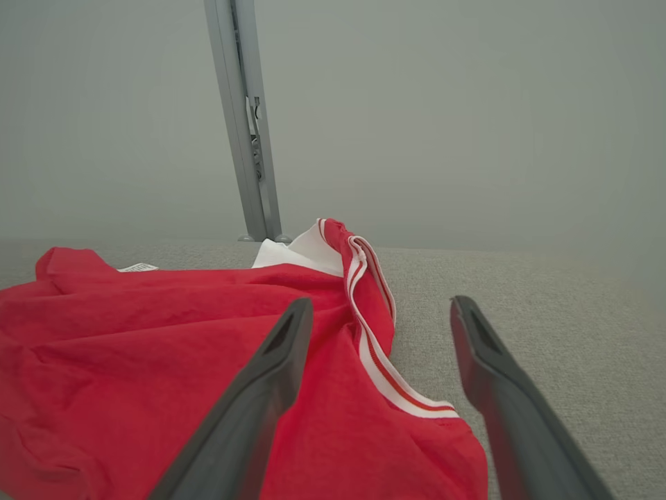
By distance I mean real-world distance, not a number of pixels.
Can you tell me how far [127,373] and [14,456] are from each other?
6.2cm

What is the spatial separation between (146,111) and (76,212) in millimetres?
287

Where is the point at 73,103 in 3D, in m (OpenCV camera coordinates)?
(-0.456, -0.258, 0.670)

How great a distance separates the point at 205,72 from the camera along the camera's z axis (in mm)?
613

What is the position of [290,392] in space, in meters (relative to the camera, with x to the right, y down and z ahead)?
(-0.010, 0.035, 0.083)

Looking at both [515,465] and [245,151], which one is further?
[245,151]

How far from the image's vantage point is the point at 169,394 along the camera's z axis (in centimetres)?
20.7

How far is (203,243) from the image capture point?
434mm

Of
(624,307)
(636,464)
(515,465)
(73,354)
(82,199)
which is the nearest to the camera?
(515,465)

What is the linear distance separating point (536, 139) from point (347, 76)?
1.093ft

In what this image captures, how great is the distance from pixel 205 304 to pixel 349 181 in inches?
18.16

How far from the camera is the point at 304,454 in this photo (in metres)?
0.167

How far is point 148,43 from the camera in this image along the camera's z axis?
60.6 centimetres

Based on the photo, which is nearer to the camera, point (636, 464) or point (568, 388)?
point (636, 464)

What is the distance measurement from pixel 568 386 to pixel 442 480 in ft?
0.419

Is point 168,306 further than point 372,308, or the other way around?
point 168,306

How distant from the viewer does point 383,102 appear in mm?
588

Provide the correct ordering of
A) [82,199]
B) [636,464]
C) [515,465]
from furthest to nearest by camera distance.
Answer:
[82,199], [636,464], [515,465]

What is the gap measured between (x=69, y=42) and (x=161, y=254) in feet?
1.562

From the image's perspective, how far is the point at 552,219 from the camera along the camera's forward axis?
1.989ft

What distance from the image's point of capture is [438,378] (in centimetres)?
21.9

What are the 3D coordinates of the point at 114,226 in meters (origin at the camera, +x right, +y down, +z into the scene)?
(-0.453, -0.046, 0.778)

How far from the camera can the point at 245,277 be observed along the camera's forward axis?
0.277 m
